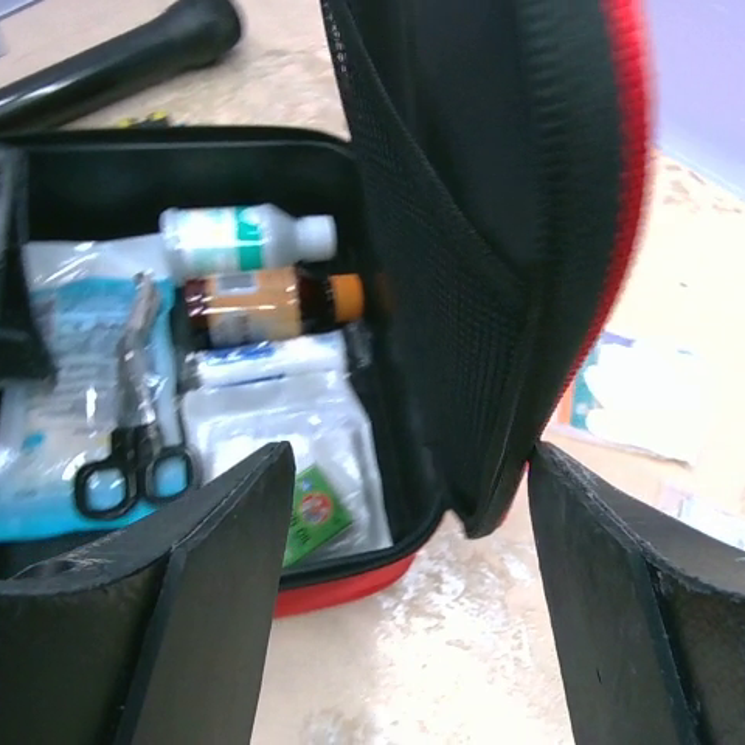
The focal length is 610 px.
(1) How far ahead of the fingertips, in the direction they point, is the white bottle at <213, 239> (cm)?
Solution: 20.7 centimeters.
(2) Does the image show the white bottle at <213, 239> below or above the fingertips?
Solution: Above.
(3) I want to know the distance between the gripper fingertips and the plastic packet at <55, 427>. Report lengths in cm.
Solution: 24.3 centimeters.
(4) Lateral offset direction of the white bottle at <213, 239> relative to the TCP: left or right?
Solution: Left.
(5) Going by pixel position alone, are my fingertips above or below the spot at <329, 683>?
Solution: Above.
